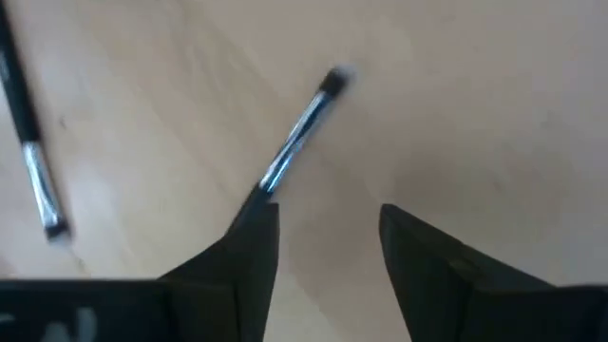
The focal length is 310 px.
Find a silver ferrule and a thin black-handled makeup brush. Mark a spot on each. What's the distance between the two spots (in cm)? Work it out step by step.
Silver ferrule: pixel (49, 212), depth ≈ 15.6 cm
Thin black-handled makeup brush: pixel (17, 84), depth ≈ 15.0 cm
Difference across the image ≈ 6.4 cm
Depth difference = 15.6 − 15.0 = 0.6 cm
Total distance = √(difference across the image² + depth difference²) = √(6.4² + 0.6²) = 6.4 cm
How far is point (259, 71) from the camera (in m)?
0.12
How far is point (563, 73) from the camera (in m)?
0.09
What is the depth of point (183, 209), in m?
0.13
